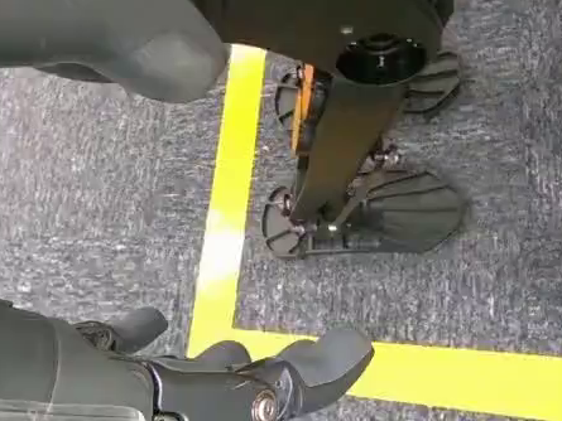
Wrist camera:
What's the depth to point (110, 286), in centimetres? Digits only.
72.3
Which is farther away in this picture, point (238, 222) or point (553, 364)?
point (238, 222)
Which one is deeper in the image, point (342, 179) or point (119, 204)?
point (119, 204)
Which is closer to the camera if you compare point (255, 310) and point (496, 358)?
point (496, 358)
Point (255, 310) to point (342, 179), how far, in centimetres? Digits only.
23.2
